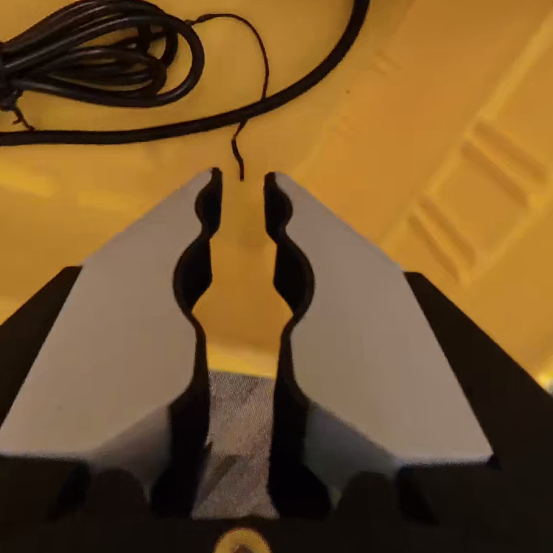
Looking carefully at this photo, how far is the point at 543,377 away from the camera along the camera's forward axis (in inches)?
4.21

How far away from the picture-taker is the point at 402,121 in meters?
0.145

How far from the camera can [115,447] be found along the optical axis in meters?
0.065

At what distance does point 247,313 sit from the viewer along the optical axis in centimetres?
17.1

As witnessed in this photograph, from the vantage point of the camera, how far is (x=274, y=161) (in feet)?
0.574

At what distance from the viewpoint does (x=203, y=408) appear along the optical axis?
0.255ft

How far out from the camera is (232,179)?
0.175 metres

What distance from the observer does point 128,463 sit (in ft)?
0.222

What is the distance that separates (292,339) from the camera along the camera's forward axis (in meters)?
0.081
